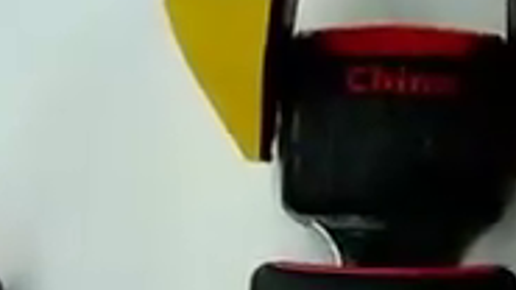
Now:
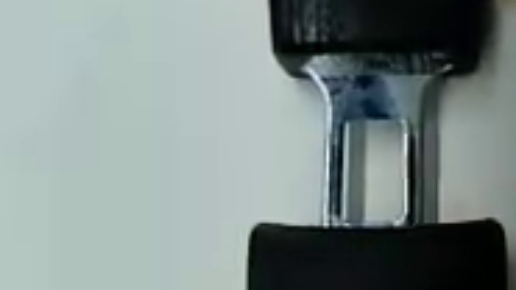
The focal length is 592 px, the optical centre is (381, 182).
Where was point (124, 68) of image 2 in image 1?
out of view
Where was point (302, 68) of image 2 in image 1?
moved
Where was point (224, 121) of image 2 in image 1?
out of view
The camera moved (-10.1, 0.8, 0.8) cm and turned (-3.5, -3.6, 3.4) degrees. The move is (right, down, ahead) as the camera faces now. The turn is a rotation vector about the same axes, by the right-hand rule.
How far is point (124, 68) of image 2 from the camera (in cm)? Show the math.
Match in image 1: out of view, so can't triangulate
Estimated depth ≈ 16.5 cm
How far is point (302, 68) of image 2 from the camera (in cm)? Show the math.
Match in image 1: it moved, so can't triangulate
Estimated depth ≈ 13.9 cm
